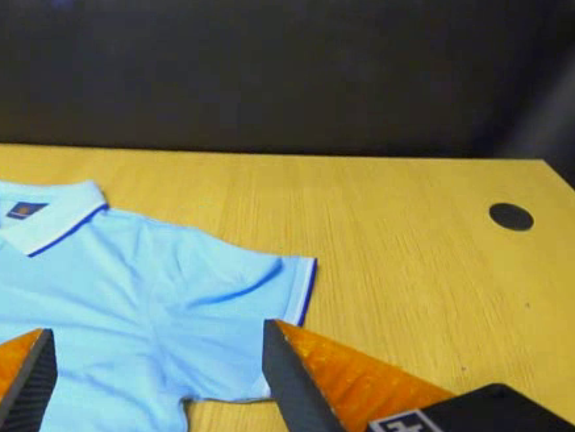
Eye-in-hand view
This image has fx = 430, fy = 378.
From the viewpoint of this photo, pixel (37, 170) is 449 millimetres away.
Pixel (219, 260) and pixel (476, 57) sit about 430 millimetres from each other.
Pixel (430, 285) sits 351 millimetres from the camera.
